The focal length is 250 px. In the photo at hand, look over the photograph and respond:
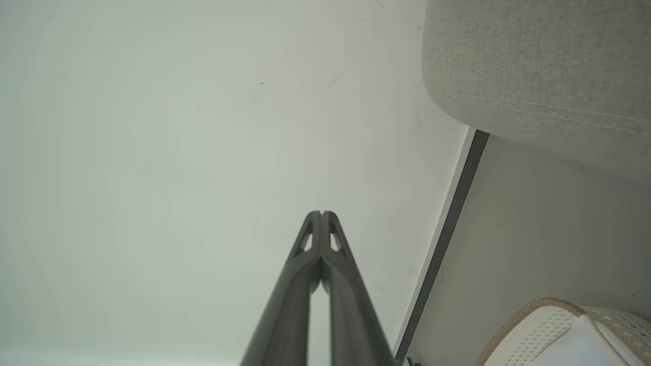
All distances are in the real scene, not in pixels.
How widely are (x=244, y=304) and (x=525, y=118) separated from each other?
897mm

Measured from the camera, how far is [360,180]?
0.682 meters

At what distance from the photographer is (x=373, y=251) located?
790 millimetres

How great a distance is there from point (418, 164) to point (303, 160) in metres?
0.312

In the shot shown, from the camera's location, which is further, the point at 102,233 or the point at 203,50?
the point at 102,233

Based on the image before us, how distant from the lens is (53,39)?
49.2cm

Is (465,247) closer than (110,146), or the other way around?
(110,146)

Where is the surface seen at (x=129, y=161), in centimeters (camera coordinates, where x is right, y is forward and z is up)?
(-48.8, 62.1, 10.7)

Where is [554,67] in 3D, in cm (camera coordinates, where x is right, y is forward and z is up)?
(15.6, 15.5, 9.1)

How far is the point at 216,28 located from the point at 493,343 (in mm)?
814

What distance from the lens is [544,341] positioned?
0.397 m

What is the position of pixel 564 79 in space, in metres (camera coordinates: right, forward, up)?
(0.159, 0.151, 0.081)

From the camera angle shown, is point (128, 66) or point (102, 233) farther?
point (102, 233)

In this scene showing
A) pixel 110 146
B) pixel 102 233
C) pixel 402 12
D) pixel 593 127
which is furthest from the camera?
pixel 102 233

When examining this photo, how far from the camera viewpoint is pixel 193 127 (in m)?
0.598

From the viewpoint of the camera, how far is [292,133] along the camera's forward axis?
0.619 m

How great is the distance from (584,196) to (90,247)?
3.962 ft

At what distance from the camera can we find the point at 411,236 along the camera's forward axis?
774 mm

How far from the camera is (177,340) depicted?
91.6 centimetres

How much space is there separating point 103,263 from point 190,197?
38.1 cm

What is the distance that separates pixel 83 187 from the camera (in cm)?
64.0

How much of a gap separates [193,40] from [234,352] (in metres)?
1.037

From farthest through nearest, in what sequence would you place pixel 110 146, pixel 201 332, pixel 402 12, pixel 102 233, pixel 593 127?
pixel 201 332
pixel 102 233
pixel 110 146
pixel 402 12
pixel 593 127
